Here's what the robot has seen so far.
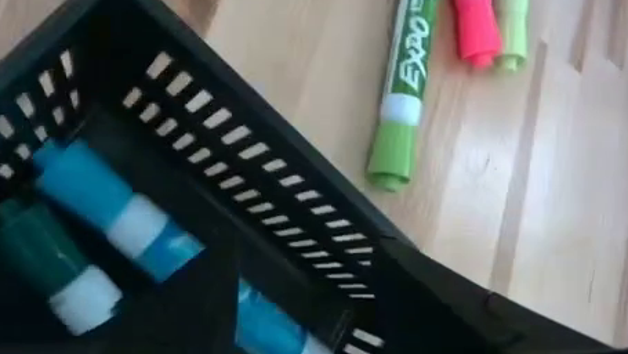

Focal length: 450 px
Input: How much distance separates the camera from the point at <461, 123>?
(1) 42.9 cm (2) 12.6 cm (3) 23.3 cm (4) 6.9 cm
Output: 3
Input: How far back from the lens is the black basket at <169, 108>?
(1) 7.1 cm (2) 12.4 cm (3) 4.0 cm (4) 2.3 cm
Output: 2
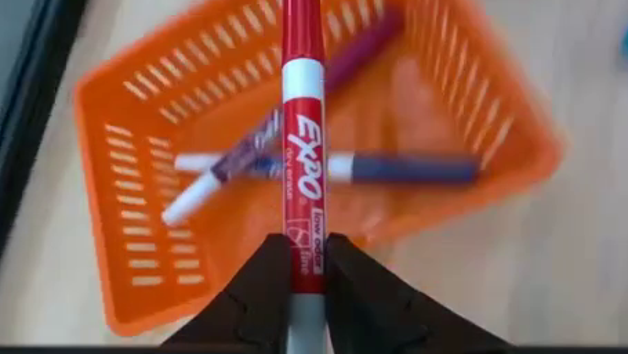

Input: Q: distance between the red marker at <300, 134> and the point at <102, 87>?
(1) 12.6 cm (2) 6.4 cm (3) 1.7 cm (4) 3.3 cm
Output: 1
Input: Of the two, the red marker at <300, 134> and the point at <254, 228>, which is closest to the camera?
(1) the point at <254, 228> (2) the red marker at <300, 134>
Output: 2
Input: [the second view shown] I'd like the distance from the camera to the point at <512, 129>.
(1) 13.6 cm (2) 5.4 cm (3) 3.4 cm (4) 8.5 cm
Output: 1
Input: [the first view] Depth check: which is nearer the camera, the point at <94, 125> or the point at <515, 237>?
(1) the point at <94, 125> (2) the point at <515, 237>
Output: 1
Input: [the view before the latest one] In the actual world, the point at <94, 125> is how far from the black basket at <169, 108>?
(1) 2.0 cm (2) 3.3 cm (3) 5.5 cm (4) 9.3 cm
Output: 2
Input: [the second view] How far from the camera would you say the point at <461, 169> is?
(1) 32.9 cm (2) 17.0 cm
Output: 2
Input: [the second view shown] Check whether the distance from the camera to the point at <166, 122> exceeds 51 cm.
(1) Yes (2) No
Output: 2
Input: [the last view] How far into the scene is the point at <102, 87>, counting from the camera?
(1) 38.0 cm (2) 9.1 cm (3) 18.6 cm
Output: 3
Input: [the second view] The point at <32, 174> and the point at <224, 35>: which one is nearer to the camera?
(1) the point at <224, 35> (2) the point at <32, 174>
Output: 1
